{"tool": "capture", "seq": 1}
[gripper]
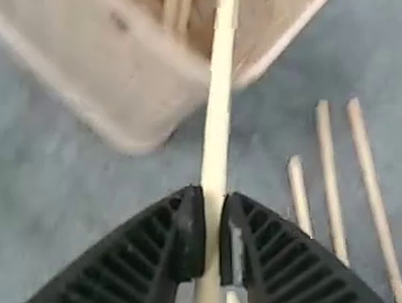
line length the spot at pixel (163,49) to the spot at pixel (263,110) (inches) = 6.0
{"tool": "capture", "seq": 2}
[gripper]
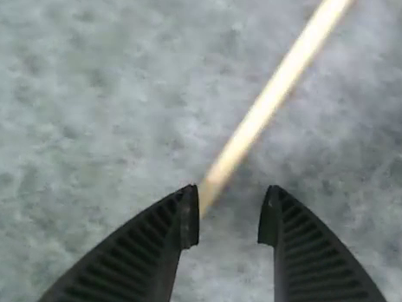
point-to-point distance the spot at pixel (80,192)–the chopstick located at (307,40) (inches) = 3.3
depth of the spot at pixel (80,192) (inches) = 5.0
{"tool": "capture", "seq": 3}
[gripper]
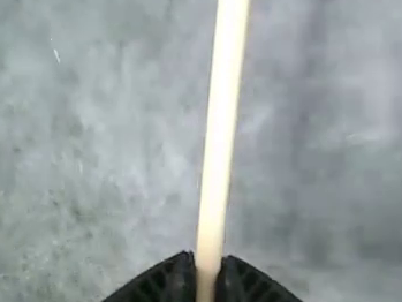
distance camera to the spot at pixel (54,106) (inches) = 6.0
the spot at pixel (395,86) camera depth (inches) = 5.7
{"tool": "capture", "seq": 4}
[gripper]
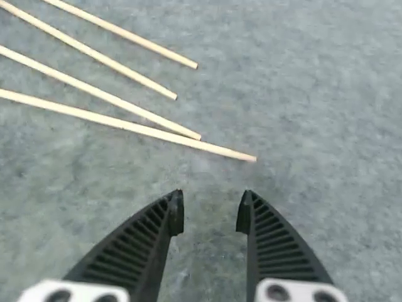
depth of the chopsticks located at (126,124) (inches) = 8.0
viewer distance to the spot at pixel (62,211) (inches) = 6.8
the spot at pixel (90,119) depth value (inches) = 7.9
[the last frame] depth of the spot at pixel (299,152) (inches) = 8.9
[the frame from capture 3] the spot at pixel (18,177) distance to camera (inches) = 6.2
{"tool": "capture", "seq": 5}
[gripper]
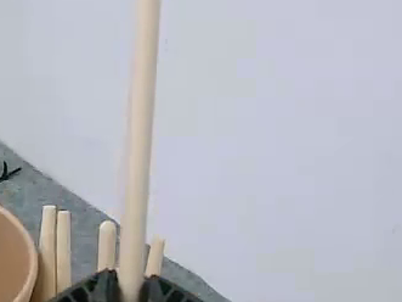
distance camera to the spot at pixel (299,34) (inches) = 15.4
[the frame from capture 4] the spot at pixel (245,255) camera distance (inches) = 7.2
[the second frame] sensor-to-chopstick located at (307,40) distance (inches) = 4.2
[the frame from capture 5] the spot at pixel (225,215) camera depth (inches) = 18.0
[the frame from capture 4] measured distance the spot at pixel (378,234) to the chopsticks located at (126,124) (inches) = 7.9
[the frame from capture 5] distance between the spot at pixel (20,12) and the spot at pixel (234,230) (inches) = 12.4
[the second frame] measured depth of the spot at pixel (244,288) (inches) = 5.3
